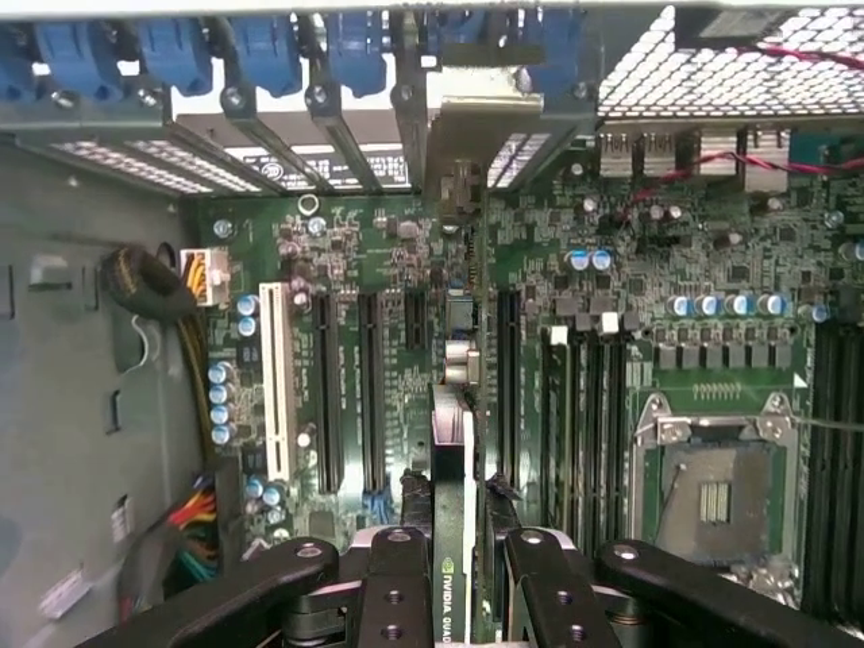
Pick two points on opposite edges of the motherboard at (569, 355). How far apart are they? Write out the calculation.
Actual span ≈ 27.5 cm
Opposite edges: (208, 335), (813, 369)
Span in the image = √((813 − 208)² + (369 − 335)²) = 606 px
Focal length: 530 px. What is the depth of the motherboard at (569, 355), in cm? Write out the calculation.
Depth = focal length × actual span ÷ span in the image = 530 × 27.5 ÷ 606 = 24.1 cm
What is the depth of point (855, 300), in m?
0.230
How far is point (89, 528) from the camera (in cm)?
17.0
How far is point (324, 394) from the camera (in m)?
0.239
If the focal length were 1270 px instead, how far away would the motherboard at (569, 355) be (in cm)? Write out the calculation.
Depth = focal length × actual span ÷ span in the image = 1270 × 27.5 ÷ 606 = 57.6 cm
